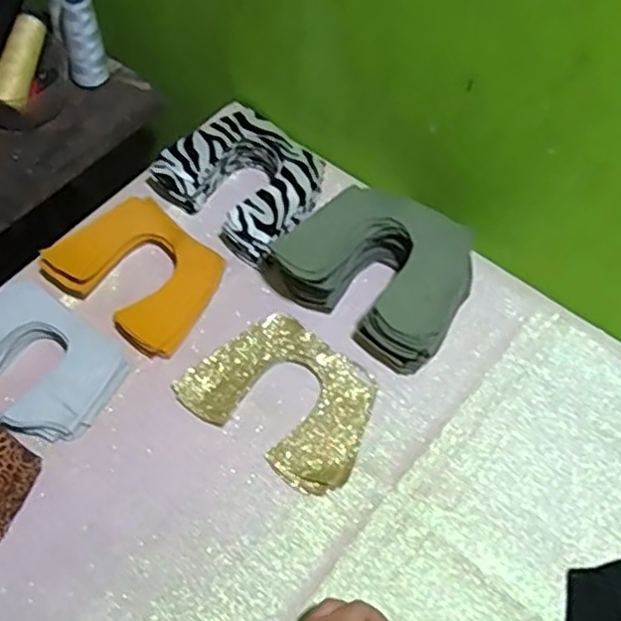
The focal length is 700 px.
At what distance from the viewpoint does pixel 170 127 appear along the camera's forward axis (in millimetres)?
879

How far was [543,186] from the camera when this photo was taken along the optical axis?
0.67 meters

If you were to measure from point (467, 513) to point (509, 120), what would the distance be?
0.34 metres

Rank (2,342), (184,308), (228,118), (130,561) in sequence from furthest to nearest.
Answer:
(228,118)
(184,308)
(2,342)
(130,561)

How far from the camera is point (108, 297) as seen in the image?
2.223ft

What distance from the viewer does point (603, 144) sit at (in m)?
0.61

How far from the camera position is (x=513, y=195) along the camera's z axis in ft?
2.30

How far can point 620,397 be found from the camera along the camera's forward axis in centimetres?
69.7

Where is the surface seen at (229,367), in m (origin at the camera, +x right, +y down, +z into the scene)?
(-0.079, 0.055, 0.657)

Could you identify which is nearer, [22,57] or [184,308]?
[184,308]

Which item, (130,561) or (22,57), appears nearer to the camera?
(130,561)

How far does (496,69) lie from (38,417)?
0.49 meters

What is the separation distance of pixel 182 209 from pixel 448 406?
35.1 cm

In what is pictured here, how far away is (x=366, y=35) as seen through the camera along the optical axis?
702 mm

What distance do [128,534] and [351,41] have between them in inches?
20.27

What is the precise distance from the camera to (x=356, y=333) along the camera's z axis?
703mm

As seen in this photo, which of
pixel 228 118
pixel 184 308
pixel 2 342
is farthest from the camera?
pixel 228 118

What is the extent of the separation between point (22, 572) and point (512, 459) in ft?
1.45

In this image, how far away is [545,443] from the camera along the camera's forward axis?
0.66 m

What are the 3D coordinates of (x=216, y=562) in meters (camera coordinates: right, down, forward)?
(-0.080, 0.213, 0.567)

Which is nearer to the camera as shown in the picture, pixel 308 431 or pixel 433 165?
pixel 308 431

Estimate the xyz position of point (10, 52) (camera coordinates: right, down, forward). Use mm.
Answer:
(-344, -294, 785)

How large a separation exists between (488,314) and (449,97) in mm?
210
